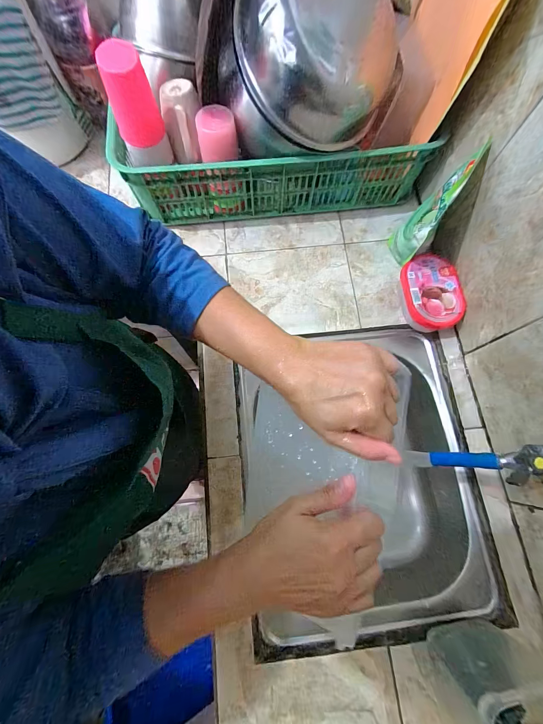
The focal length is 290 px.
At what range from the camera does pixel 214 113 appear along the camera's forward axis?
0.482 metres

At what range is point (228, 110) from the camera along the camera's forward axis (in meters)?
0.478

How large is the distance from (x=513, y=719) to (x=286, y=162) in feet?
2.717

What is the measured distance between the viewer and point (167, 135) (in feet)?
1.737

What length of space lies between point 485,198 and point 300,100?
0.326 metres

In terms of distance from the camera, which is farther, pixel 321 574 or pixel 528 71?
pixel 528 71

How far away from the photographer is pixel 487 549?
1.553ft

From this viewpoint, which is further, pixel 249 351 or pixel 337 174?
pixel 337 174

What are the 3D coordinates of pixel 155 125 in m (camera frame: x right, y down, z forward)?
(-0.194, -0.397, 0.487)

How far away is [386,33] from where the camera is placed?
0.499 m

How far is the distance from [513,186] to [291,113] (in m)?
0.346

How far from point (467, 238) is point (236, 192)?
16.83 inches

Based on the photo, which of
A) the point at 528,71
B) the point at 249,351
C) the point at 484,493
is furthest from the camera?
the point at 484,493

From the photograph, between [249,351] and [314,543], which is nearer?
[314,543]

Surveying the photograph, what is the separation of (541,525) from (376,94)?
2.250ft

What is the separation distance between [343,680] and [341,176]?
2.650 ft

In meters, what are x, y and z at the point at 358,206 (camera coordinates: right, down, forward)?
(0.186, -0.333, 0.622)

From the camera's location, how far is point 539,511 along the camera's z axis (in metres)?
0.421

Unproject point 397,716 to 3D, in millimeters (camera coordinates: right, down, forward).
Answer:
(172, 483, 396)

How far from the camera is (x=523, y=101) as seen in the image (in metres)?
0.382

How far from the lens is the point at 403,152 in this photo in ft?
1.670

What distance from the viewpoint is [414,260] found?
547 mm

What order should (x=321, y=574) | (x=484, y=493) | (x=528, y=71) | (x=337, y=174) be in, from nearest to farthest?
(x=321, y=574), (x=528, y=71), (x=484, y=493), (x=337, y=174)
